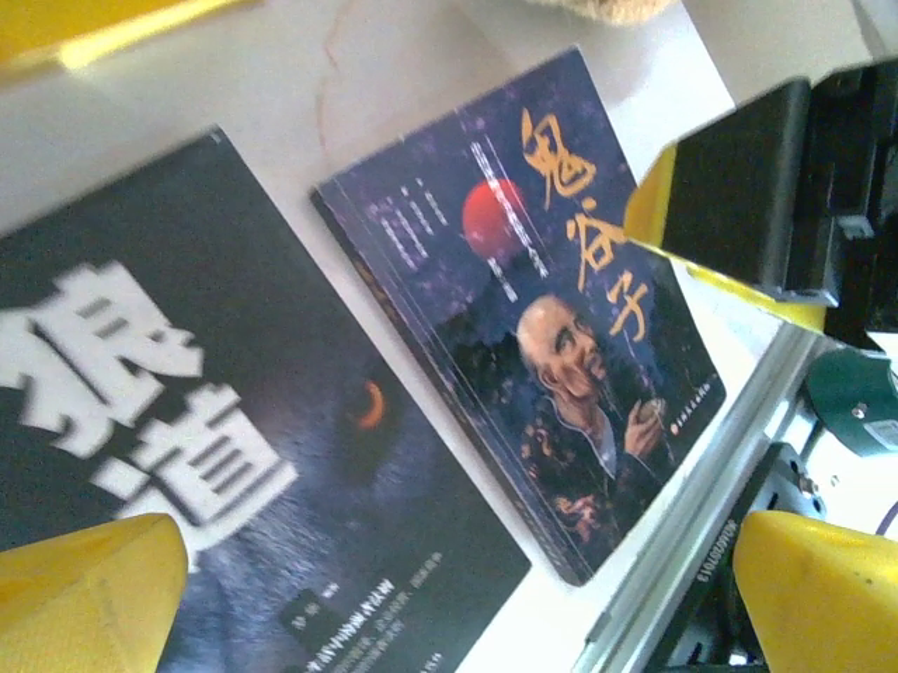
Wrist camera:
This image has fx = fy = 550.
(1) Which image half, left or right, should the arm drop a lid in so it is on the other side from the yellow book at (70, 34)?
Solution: Right
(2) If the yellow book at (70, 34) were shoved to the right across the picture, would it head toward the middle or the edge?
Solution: The middle
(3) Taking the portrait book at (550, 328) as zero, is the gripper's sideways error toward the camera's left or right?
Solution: Left
